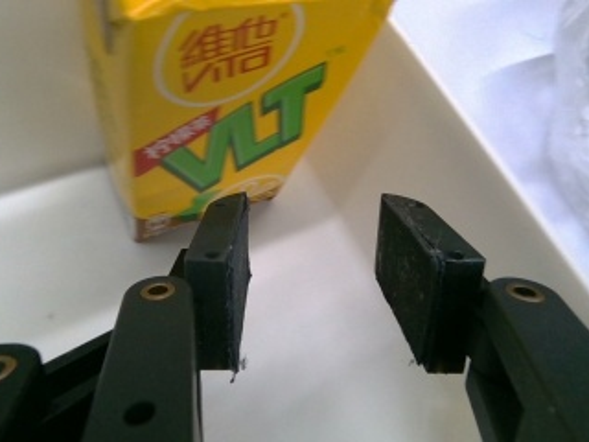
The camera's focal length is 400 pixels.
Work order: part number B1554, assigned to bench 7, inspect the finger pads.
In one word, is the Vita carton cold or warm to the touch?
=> Unknown
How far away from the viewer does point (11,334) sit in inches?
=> 5.1
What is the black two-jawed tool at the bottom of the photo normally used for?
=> It is used for gripping and picking up objects.
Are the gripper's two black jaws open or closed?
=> The jaws are open, with a gap between them.
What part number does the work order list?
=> B1554
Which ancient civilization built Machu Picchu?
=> The Inca
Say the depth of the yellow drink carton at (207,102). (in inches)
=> 3.7
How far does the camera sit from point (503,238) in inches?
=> 4.9
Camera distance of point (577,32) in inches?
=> 8.9
